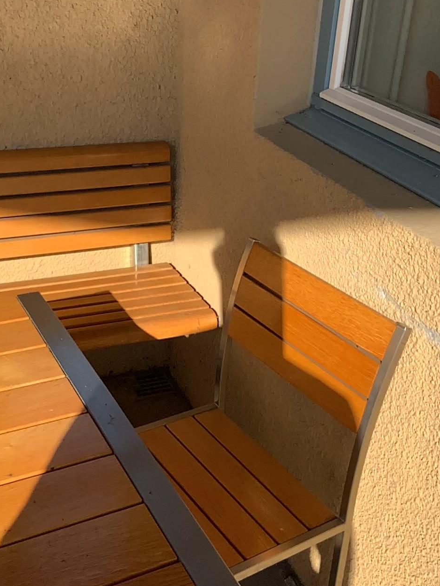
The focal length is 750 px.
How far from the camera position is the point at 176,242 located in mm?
2349

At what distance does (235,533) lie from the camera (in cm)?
136

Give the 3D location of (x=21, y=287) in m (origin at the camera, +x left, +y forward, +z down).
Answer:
(0.59, 2.23, -0.02)

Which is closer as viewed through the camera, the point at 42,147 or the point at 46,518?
the point at 46,518

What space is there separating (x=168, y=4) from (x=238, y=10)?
0.44 m

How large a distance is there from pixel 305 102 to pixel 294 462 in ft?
2.83

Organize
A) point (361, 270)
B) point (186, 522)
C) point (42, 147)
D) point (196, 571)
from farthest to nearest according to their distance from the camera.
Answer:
point (42, 147), point (361, 270), point (186, 522), point (196, 571)

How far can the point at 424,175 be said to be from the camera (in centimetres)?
142

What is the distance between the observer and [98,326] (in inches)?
78.9

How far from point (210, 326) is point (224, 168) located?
429 millimetres

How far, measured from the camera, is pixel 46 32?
205 cm

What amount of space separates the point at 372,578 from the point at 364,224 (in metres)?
0.72

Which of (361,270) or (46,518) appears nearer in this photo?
(46,518)

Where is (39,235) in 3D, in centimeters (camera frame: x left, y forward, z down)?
(53, 220, -17)

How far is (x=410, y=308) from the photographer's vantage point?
4.25 ft

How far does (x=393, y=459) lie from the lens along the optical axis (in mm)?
1388

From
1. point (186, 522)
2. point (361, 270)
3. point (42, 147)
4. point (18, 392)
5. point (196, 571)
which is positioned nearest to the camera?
point (196, 571)

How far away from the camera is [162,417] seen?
2.37m

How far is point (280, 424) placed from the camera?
1.83m

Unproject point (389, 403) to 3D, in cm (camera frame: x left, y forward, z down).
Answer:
(-31, 138, 20)

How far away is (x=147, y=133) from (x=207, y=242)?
1.38 ft

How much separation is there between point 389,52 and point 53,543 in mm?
1541
